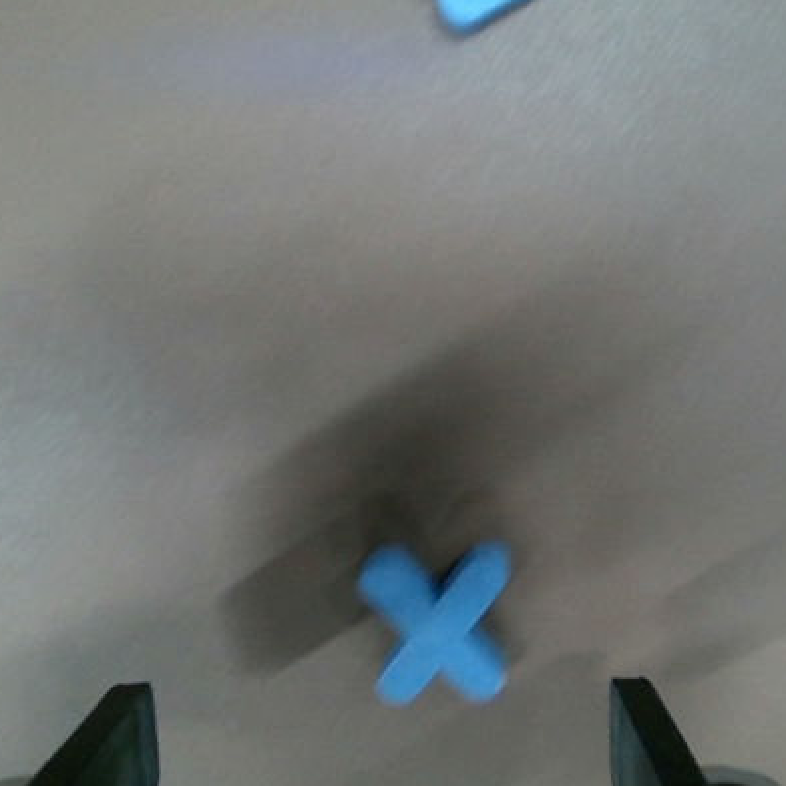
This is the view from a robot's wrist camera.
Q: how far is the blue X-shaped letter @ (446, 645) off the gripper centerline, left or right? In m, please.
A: right: 0.013
